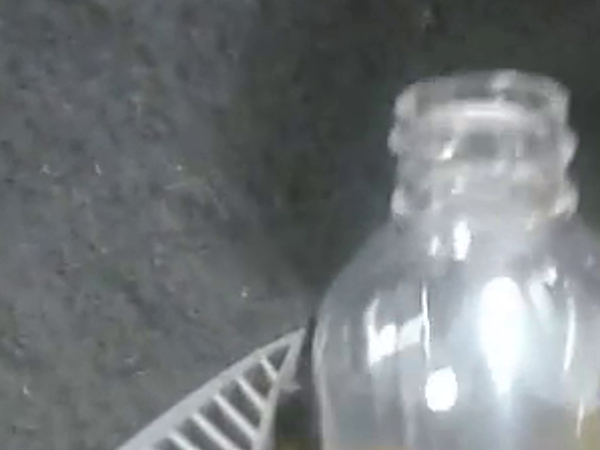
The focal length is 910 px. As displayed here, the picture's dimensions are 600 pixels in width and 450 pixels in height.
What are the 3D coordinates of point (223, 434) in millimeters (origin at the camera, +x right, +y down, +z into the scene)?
(-9, 25, 108)

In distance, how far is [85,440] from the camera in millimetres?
151

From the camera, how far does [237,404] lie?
0.371 feet

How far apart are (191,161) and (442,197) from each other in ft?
0.134

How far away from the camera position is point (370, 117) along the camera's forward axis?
0.393ft

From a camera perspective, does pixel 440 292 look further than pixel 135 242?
No

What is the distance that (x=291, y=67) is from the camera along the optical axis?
11.9 cm

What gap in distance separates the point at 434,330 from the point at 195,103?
46mm

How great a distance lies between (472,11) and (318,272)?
0.043 metres

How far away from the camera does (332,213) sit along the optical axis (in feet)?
0.415

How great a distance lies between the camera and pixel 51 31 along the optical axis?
12.4cm

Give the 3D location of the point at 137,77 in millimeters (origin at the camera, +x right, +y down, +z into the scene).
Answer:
(-21, -19, 124)

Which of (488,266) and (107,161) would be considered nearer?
(488,266)

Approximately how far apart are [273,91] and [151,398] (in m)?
0.054

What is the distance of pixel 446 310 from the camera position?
10.1 cm

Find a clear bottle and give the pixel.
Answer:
(484, 364)

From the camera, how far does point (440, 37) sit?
11.4 cm
